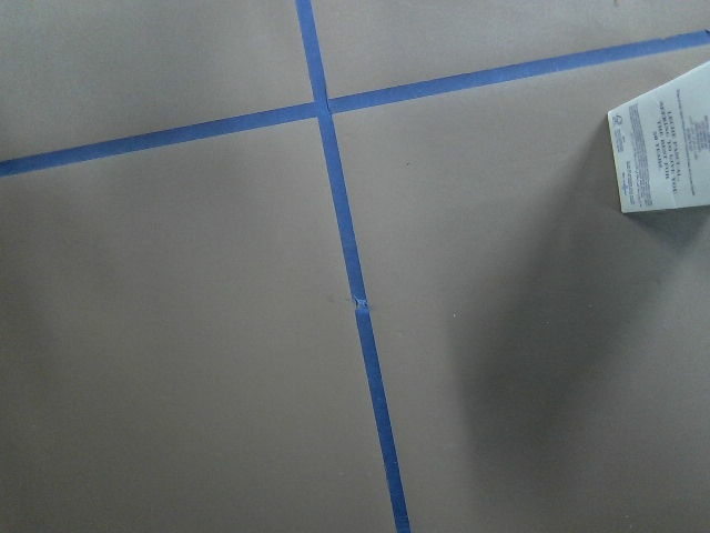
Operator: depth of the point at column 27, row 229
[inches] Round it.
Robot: about 14 inches
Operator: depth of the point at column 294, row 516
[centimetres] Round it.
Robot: about 36 centimetres
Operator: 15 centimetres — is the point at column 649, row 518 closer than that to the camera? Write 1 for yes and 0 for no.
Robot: 0
